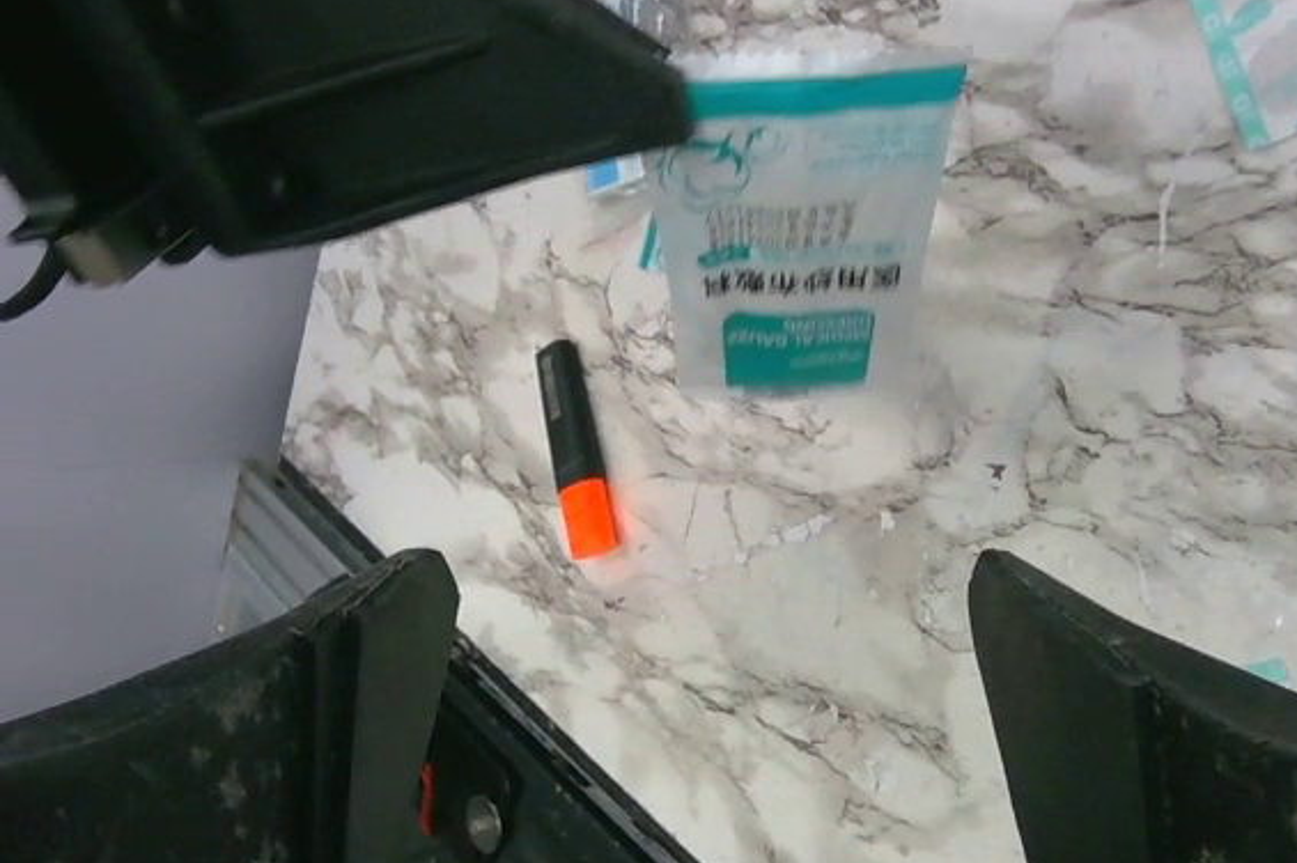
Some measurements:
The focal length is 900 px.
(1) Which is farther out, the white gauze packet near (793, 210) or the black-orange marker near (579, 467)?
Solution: the black-orange marker
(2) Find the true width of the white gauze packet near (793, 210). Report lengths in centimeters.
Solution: approximately 5.5cm
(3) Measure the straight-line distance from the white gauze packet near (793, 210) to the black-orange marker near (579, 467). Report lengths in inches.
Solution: approximately 10.3in
